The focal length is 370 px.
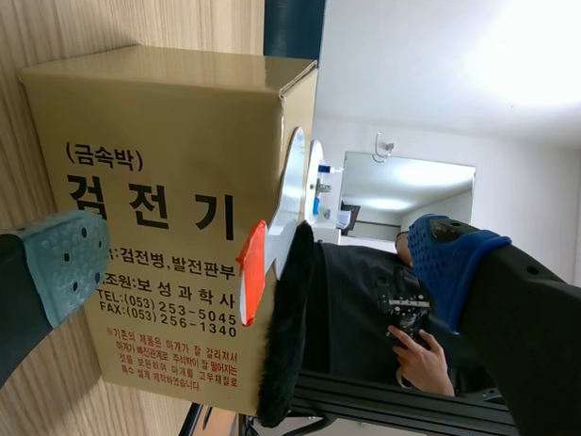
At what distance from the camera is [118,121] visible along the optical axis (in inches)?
5.45

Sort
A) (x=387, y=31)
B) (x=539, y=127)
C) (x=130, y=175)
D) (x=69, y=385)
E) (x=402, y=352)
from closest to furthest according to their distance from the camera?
(x=130, y=175) → (x=69, y=385) → (x=402, y=352) → (x=387, y=31) → (x=539, y=127)

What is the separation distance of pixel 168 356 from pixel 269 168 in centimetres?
12.7

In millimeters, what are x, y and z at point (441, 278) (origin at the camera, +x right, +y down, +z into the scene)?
(40, 16, 97)

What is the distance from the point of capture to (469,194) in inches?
110.80

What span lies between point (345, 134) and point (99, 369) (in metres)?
2.851

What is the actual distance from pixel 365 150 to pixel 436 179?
0.644 meters

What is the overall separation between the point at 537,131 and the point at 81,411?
3042 mm

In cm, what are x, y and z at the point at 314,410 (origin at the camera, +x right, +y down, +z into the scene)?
(5.3, 43.3, 82.4)

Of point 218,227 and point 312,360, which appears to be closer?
point 218,227

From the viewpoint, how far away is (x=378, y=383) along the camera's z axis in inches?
32.53

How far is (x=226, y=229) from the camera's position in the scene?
0.152 metres

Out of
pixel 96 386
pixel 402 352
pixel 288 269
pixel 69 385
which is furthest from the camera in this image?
pixel 402 352

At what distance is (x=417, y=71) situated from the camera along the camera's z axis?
205.6cm

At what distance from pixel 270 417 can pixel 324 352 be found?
789 millimetres

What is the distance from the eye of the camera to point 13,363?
0.293ft

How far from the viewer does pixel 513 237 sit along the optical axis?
2691 millimetres

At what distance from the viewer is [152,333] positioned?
193 millimetres

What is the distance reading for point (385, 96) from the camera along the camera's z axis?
240.5 centimetres

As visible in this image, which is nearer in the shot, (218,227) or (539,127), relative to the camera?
(218,227)

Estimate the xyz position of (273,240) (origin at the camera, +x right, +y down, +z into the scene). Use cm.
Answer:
(-0.7, 0.9, 14.4)

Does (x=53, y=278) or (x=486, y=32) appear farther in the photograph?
(x=486, y=32)

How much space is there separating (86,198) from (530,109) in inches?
106.55
